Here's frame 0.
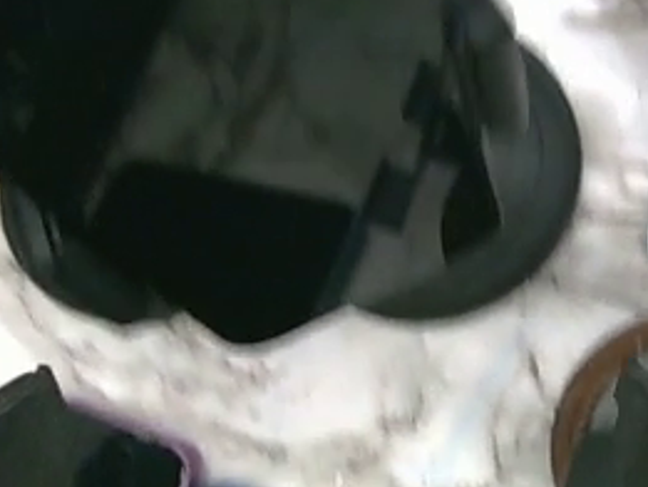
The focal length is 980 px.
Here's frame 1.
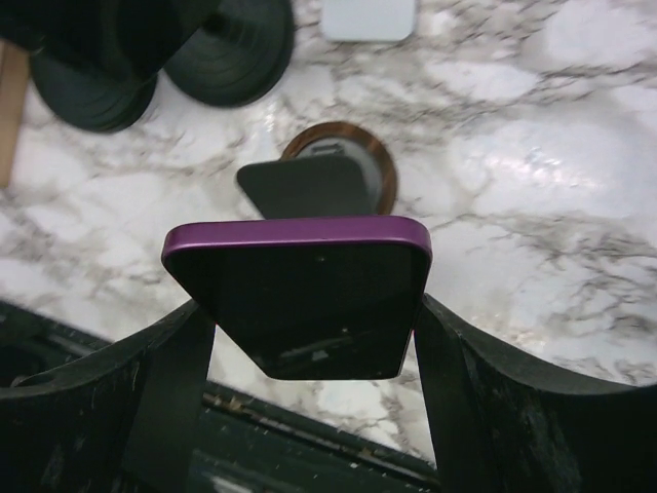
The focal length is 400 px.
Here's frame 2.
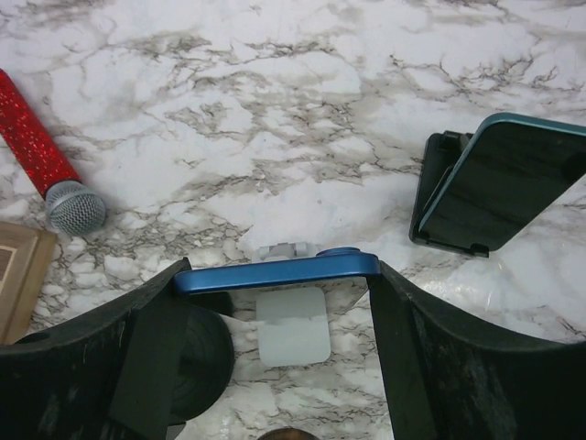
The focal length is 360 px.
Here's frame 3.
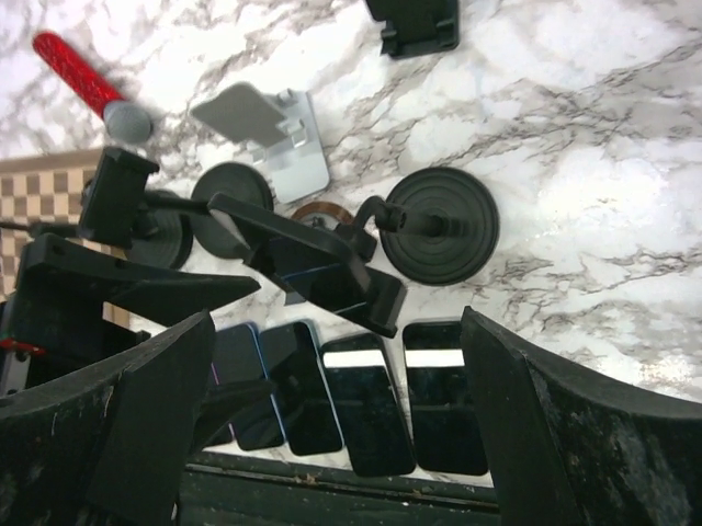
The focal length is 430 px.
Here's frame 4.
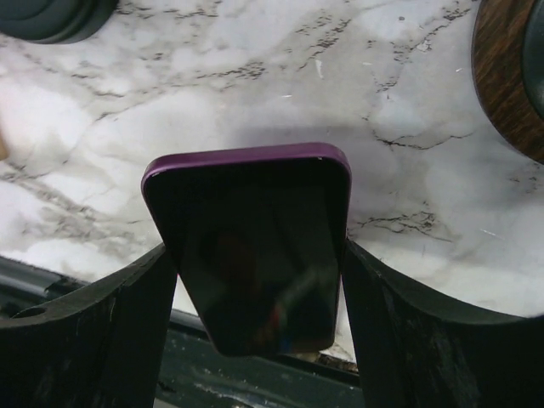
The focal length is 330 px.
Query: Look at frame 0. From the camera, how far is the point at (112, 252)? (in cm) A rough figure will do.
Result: 18 cm
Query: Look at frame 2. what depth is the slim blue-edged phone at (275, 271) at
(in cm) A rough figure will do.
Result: 12 cm
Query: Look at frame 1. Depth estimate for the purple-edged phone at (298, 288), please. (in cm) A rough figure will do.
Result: 12 cm
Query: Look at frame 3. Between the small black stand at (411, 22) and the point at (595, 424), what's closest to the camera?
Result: The point at (595, 424)
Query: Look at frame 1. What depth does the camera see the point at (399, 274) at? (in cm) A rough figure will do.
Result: 11 cm
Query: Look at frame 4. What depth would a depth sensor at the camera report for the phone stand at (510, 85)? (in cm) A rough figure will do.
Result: 10 cm
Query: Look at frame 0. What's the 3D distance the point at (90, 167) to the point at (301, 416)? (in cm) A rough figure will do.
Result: 21 cm
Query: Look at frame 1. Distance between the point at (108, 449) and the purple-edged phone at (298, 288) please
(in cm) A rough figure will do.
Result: 6 cm
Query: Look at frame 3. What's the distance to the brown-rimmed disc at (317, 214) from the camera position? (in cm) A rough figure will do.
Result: 45 cm
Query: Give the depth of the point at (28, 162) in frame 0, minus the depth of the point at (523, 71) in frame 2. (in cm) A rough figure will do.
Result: -22 cm
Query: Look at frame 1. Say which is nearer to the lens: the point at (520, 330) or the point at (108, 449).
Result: The point at (108, 449)
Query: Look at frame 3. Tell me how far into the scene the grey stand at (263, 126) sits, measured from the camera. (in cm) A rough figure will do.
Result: 41 cm
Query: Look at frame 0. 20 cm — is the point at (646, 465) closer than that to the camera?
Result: Yes
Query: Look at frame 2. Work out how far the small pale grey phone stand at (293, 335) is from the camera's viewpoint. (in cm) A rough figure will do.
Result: 33 cm
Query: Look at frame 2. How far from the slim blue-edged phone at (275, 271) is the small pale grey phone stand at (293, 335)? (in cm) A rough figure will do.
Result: 23 cm
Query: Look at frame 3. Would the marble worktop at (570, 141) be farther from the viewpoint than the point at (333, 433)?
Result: No
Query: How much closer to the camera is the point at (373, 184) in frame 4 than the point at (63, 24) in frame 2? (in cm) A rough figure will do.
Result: 30 cm
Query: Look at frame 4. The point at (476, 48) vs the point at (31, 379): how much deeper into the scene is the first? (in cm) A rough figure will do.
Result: 4 cm
